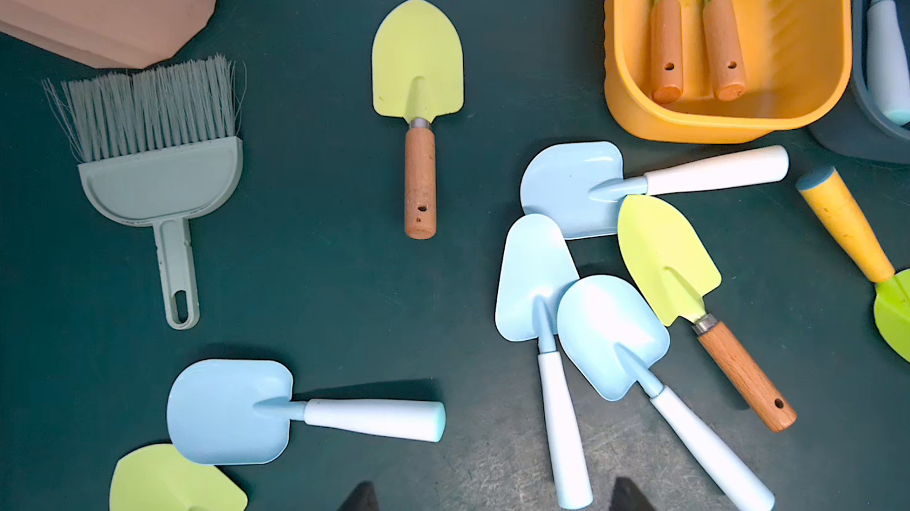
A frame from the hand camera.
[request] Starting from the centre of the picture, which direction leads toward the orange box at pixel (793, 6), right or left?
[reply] Right.
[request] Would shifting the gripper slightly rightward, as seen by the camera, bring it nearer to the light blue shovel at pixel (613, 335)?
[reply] Yes.
